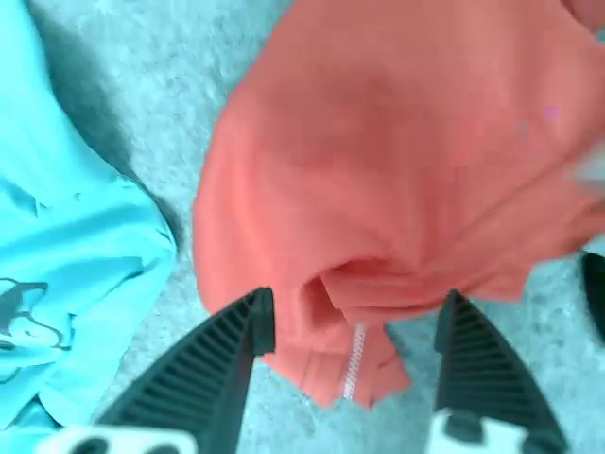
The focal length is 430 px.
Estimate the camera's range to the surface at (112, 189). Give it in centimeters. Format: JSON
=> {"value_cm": 20.7}
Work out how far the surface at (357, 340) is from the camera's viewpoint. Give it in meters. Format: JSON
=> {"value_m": 0.221}
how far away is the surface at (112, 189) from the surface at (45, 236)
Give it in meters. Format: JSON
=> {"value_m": 0.041}
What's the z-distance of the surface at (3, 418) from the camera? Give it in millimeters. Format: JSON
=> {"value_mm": 216}
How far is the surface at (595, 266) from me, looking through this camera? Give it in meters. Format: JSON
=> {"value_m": 0.216}
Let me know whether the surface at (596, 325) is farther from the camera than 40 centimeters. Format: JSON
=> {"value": false}
